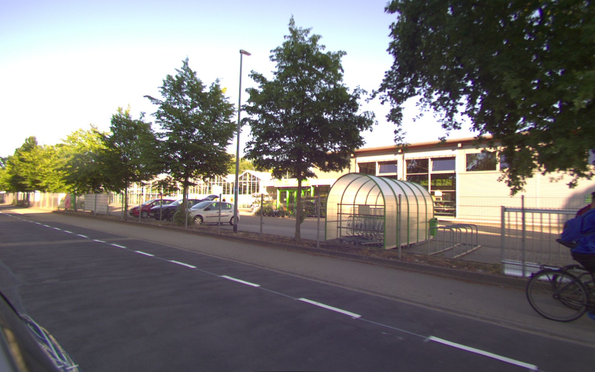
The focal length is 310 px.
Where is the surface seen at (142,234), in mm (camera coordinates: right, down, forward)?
(-6440, 2063, 13242)

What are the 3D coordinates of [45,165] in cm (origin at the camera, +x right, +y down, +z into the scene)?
(-2628, -202, 3281)

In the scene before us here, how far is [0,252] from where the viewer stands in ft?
26.0

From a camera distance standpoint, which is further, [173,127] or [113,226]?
[113,226]

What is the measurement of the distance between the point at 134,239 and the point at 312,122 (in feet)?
27.2

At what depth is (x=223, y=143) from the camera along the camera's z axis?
1472 centimetres

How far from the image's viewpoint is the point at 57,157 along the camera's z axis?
29.6m

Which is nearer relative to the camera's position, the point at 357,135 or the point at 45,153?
the point at 357,135

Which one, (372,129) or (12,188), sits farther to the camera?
(12,188)

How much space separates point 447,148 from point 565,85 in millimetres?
22371

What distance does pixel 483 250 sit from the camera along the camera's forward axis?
1083 cm

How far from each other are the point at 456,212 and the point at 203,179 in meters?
12.2

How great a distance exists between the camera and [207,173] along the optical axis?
15.1 metres

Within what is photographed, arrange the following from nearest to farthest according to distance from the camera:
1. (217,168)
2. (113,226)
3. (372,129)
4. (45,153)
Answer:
1. (372,129)
2. (217,168)
3. (113,226)
4. (45,153)

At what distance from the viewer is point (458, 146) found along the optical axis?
2584cm

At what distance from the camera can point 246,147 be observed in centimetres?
1126

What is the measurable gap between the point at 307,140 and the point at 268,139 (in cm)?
138

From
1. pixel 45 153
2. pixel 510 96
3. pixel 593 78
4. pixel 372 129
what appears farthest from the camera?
pixel 45 153

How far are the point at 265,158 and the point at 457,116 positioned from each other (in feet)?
22.5

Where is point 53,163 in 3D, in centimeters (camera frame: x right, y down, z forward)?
(-2271, -201, 2930)

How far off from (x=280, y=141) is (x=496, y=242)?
9.95m

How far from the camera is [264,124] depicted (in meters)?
9.65

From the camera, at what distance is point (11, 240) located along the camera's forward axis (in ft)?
33.8
